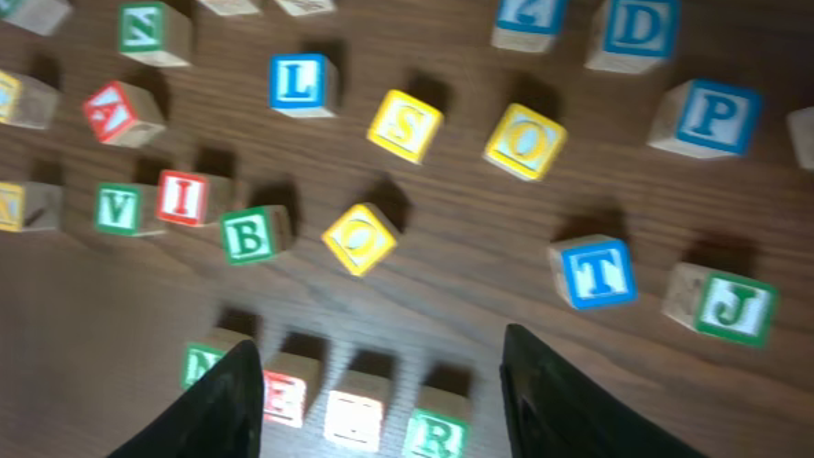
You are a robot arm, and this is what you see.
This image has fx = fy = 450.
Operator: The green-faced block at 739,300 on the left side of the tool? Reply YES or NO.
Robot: NO.
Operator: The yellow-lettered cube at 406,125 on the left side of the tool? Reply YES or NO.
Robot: NO.
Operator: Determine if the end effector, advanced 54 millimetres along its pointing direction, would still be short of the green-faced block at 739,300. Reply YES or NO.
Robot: YES.
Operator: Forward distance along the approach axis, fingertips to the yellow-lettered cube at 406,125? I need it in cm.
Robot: 16.1 centimetres.
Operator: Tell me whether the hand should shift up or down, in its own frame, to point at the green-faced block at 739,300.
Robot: Down.
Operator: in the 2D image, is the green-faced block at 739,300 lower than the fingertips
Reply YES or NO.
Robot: NO.
